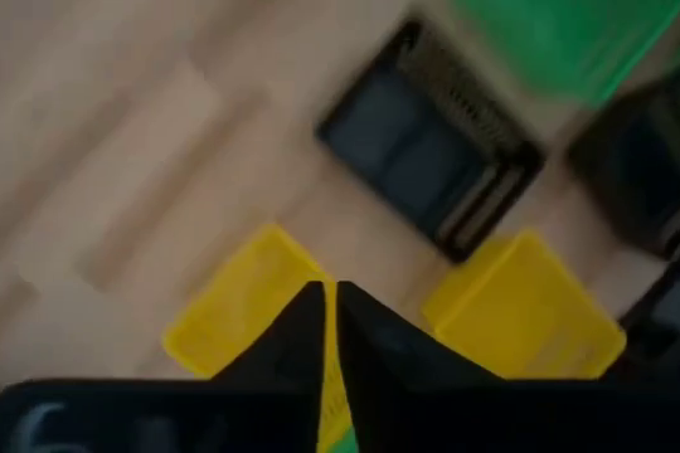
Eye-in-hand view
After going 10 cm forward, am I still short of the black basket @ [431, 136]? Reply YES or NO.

YES.

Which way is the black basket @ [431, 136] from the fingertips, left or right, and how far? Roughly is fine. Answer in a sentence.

With respect to the gripper tips, the lateral displacement of the black basket @ [431, 136] is 10 cm right.

